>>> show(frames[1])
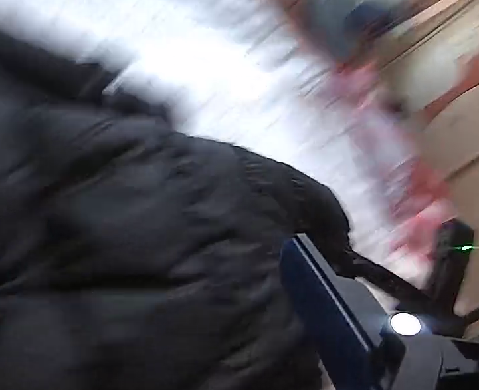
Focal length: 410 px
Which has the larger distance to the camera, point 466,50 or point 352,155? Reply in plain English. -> point 466,50
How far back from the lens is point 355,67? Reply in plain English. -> It's 1.26 metres away.
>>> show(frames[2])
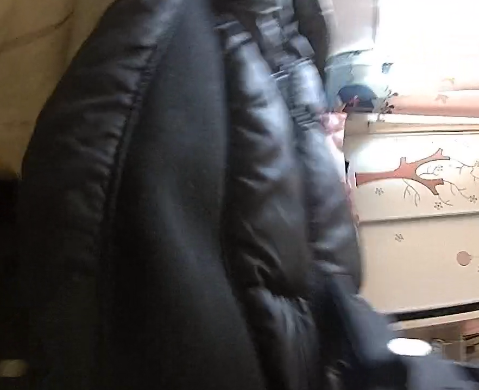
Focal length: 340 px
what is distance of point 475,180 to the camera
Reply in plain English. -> Around 1.76 metres.
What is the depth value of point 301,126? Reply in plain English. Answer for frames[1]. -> About 0.92 metres.
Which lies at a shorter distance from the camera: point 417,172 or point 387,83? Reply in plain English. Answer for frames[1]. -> Point 417,172 is nearer the lens.
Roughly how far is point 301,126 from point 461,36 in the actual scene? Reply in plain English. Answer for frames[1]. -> Straight line: 1.25 metres.
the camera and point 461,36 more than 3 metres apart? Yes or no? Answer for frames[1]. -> No
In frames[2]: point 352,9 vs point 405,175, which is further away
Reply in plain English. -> My answer is point 405,175.
